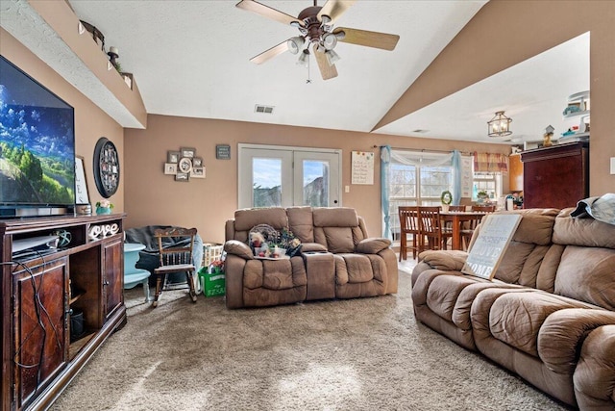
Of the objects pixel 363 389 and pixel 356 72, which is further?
pixel 356 72

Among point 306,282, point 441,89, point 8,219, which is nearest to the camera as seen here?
point 8,219

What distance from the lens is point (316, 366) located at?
1953 millimetres

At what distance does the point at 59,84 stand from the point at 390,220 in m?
5.31

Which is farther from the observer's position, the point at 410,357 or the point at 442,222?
the point at 442,222

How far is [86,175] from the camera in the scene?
3.36 m

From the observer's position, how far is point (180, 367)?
1951mm

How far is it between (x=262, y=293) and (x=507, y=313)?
2.00 m

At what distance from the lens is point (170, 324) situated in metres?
2.64

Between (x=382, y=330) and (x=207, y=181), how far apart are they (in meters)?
3.61

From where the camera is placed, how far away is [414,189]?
6.44 m

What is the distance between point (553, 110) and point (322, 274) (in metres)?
4.19

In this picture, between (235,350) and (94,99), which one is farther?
(94,99)

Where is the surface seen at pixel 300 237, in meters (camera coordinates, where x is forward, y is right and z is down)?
(3.73, -0.08, 0.37)

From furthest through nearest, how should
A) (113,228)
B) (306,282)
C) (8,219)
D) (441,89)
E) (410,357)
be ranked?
(441,89) > (306,282) > (113,228) > (410,357) > (8,219)

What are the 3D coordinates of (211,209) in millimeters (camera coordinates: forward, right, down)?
(5047, -1520, 61)

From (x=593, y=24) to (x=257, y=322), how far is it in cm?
363

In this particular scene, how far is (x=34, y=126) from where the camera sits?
5.83ft

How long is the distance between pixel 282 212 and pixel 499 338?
2501 millimetres

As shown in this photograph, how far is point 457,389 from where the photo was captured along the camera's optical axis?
1.70 metres

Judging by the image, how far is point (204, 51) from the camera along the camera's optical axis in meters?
3.68

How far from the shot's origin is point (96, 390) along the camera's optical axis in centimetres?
172

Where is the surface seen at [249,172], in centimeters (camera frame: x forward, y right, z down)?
(523, -96, -54)
